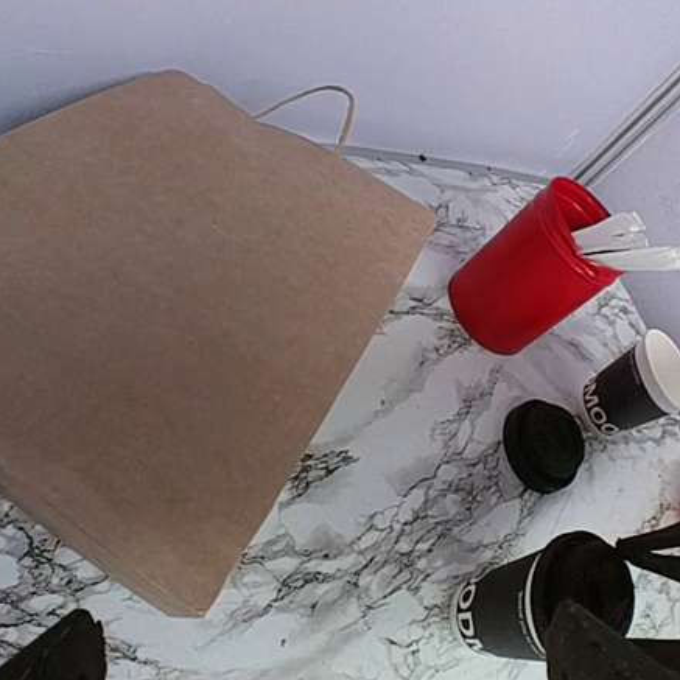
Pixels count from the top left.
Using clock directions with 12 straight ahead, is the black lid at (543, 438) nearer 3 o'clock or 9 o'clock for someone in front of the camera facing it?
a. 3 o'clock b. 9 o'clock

b. 9 o'clock

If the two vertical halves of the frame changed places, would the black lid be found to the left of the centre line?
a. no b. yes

b. yes

